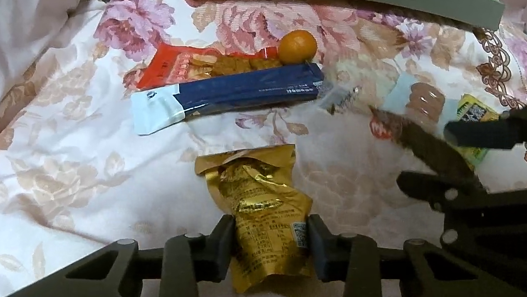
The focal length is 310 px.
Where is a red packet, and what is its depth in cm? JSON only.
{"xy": [189, 65], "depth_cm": 28.8}
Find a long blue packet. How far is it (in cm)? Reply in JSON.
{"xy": [226, 101], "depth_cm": 23.8}
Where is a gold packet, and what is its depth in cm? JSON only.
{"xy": [264, 215], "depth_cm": 14.8}
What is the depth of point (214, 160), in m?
0.182
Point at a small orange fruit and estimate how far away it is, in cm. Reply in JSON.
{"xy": [299, 47], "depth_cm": 27.1}
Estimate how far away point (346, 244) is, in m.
0.103
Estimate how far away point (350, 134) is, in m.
0.240
